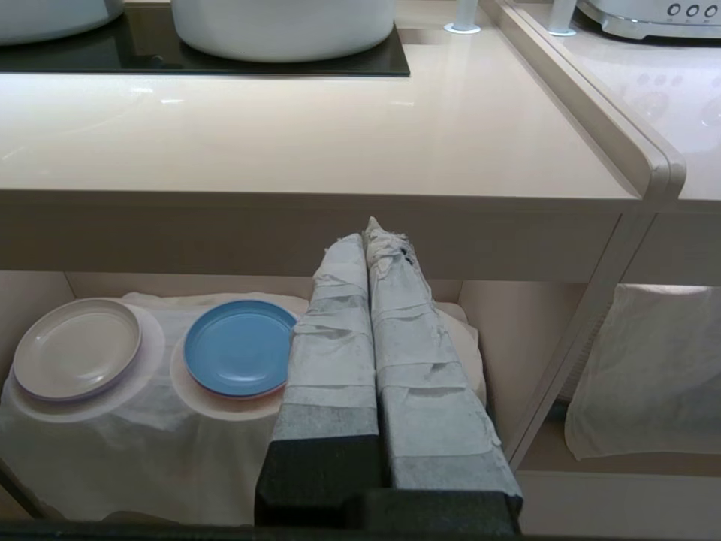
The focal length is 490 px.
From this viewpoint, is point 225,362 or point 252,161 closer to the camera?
point 252,161

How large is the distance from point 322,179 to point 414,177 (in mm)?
77

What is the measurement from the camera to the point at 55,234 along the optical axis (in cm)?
40.5

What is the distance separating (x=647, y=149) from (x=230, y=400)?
57.8 cm

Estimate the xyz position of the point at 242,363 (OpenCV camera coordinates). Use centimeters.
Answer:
(-18.3, 14.3, 72.9)

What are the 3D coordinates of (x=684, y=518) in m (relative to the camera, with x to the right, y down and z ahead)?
(0.530, 0.407, 0.824)

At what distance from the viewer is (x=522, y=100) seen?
1.763 feet

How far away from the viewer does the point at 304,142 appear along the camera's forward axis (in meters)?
0.446

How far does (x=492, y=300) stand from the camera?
0.745 meters

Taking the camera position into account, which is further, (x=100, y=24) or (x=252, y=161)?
(x=100, y=24)

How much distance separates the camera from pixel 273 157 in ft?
1.382

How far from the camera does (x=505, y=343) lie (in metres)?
0.690

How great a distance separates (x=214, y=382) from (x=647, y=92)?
26.39 inches

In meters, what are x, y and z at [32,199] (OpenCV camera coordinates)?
(-0.272, -0.059, 0.379)

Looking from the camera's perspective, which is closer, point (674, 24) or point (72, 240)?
point (72, 240)

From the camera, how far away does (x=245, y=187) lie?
38.3cm

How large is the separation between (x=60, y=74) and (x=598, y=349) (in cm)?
78.1

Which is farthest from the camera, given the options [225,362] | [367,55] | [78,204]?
[225,362]

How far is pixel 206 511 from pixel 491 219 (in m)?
0.568

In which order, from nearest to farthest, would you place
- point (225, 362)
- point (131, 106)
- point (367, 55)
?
point (131, 106), point (367, 55), point (225, 362)

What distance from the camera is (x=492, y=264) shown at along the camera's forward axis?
442 mm

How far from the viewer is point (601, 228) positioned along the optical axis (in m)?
0.420

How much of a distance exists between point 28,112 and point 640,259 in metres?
0.619
